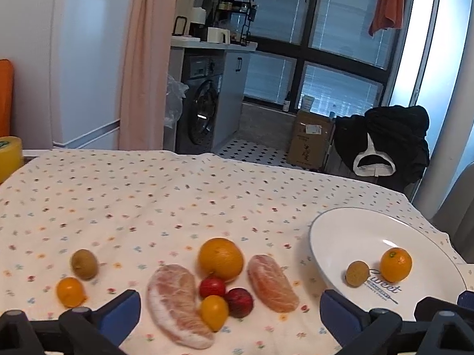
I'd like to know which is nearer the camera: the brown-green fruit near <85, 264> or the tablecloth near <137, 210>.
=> brown-green fruit
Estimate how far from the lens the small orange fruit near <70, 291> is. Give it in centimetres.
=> 22.3
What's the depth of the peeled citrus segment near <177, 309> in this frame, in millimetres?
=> 233
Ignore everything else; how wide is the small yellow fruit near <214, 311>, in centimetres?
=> 2.6
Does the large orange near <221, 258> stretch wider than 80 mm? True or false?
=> False
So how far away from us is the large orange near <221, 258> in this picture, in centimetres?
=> 27.0
